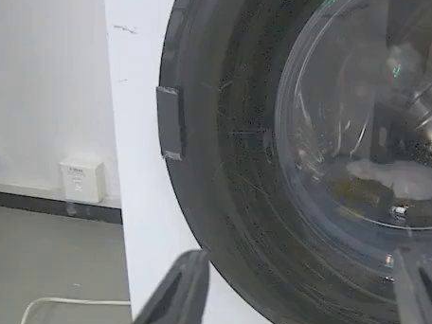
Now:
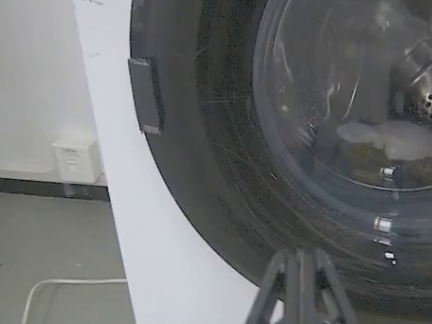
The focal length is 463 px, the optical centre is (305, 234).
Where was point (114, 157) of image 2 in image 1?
[130, 180]
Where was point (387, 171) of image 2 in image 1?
[400, 210]
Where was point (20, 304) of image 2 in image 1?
[14, 321]
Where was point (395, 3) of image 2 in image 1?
[407, 49]
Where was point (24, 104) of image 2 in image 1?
[35, 122]
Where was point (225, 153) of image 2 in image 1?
[241, 182]
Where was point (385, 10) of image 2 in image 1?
[397, 55]
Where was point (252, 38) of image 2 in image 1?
[275, 74]
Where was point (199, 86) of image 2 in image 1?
[221, 117]
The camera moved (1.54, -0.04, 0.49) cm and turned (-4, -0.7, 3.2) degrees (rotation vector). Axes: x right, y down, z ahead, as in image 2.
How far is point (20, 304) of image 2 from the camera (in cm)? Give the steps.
In image 1: (14, 321)
Lens distortion: small
Corrected for the turn = (14, 321) rotated by (4, 0.7, -3.2) degrees = (29, 303)
Parallax in x = 29 − 20 = 9 px, too small to triangulate
Estimated depth ≈ 84.5 cm
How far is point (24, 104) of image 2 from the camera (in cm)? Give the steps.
In image 1: (35, 122)
Lens distortion: small
Corrected for the turn = (35, 122) rotated by (4, 0.7, -3.2) degrees = (31, 104)
Parallax in x = 31 − 24 = 7 px, too small to triangulate
Estimated depth ≈ 103.1 cm
